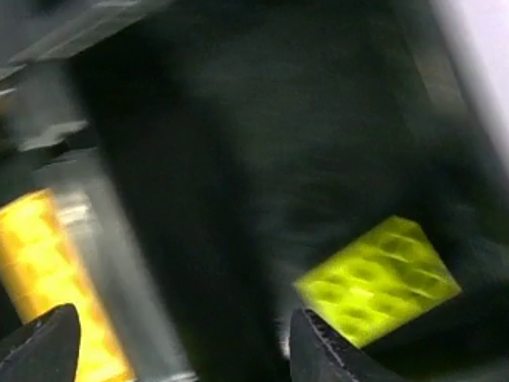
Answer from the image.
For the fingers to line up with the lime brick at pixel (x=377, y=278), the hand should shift 7.2 centimeters right.
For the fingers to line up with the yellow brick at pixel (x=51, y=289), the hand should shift 6.4 centimeters left.
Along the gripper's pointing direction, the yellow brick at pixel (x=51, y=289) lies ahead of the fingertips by 8.1 centimeters.
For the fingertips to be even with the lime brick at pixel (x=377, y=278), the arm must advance 6.0 centimeters.
